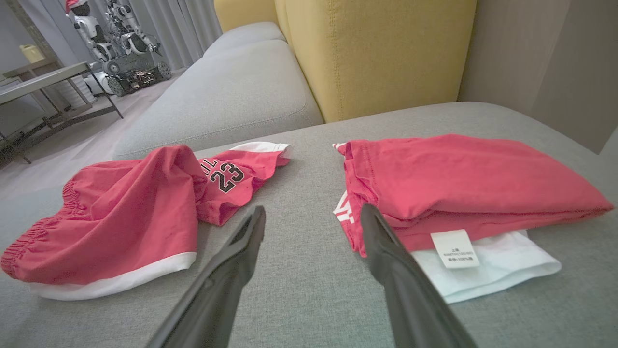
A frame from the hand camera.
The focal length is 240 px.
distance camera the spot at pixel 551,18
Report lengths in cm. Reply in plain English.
Somewhere near 33.1 centimeters.
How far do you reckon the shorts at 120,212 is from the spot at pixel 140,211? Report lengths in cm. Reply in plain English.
About 1.6 centimeters.
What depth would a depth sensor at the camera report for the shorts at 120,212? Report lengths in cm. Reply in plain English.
Maybe 21.7 centimeters.
